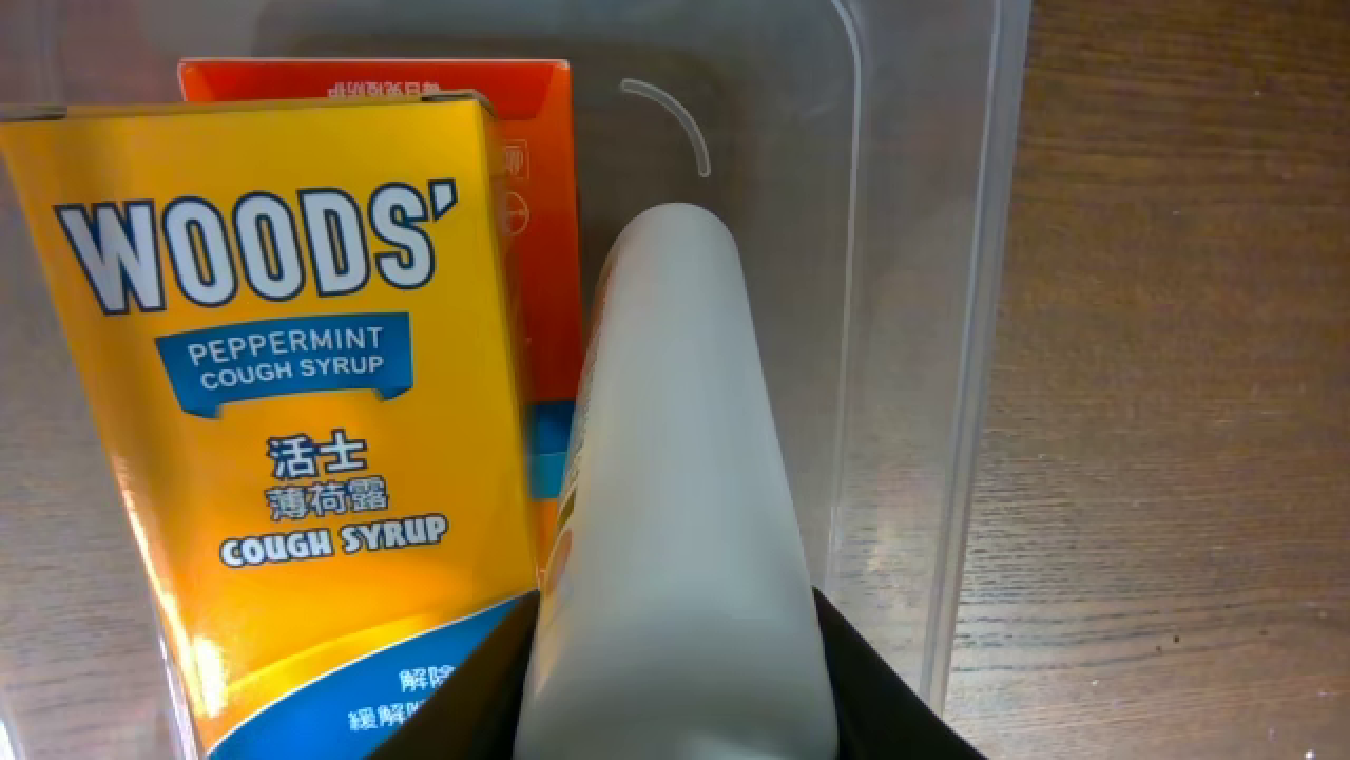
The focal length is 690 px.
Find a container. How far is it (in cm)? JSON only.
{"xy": [808, 115], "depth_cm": 18.3}
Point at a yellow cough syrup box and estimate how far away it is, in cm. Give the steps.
Location: (268, 241)
Endpoints: (104, 443), (520, 403)
Apparent size = √((520 - 104)² + (443 - 403)²) = 418 px
Physical size ≈ 5.5 cm
Distance = focal length × physical size / apparent size = 690 × 5.5 / 418 = 9.1 cm
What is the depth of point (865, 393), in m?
0.209
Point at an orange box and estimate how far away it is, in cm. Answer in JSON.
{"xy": [528, 85], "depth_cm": 12.8}
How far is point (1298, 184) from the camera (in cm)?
21.8
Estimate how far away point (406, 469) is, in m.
0.099
